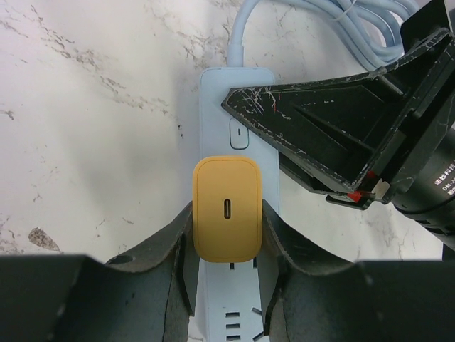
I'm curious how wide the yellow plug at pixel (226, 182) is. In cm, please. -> 2.8 cm
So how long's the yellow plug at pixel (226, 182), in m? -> 0.044 m
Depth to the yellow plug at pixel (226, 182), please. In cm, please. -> 11.6 cm
